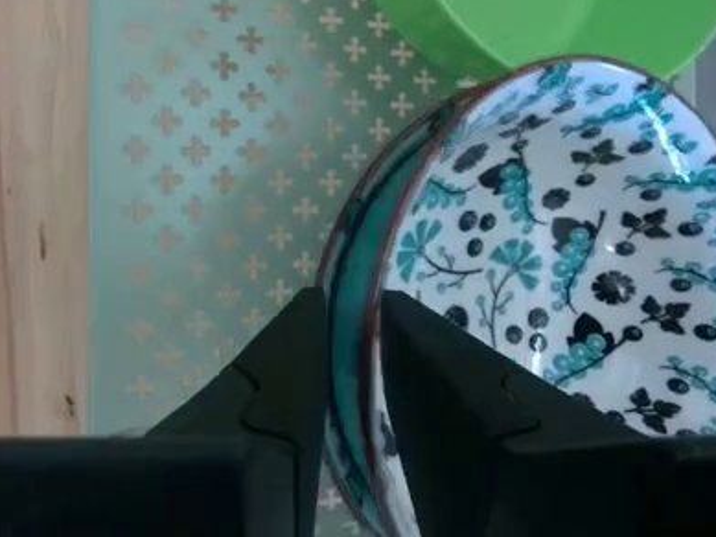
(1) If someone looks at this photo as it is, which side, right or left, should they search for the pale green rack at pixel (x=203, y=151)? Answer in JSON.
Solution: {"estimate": "left"}
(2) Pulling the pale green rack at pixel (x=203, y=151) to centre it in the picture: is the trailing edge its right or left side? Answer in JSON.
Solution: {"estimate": "left"}
